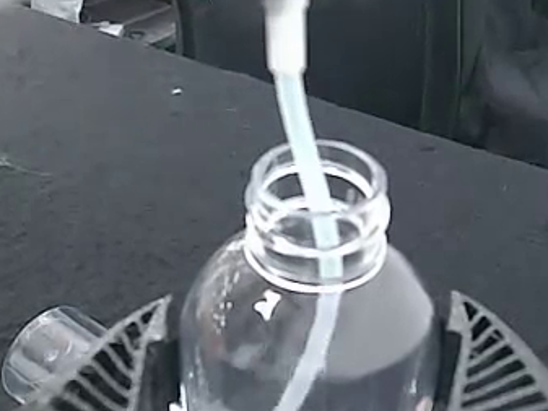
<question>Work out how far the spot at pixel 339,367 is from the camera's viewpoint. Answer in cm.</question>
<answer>11.3</answer>
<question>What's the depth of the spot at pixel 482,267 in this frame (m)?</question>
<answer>0.369</answer>
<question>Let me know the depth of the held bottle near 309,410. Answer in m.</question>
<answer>0.116</answer>
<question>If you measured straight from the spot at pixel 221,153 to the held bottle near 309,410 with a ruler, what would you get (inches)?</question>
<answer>12.9</answer>
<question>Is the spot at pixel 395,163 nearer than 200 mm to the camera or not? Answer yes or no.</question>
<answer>no</answer>
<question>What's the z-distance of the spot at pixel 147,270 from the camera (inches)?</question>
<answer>13.9</answer>
